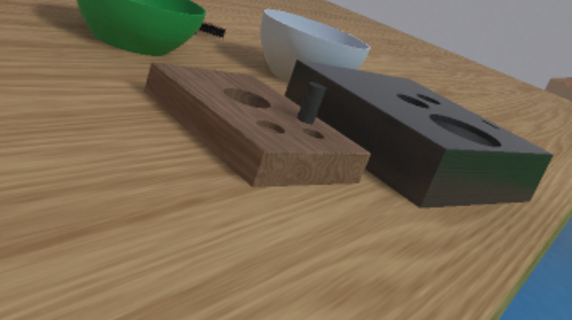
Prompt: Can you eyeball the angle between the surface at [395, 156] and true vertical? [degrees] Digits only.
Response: 0

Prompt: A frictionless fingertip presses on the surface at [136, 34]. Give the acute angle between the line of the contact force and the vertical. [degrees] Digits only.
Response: 59

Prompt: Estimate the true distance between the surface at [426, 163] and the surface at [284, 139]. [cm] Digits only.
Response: 8

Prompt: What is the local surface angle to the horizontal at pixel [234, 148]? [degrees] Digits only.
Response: 90

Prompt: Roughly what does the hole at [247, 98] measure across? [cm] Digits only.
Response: 3

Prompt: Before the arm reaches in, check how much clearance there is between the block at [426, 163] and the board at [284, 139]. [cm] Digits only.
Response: 2

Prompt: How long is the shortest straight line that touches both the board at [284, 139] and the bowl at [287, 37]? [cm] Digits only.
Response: 8

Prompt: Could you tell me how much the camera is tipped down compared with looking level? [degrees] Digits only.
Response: 20

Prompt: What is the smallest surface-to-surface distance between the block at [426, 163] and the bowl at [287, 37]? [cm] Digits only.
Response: 3

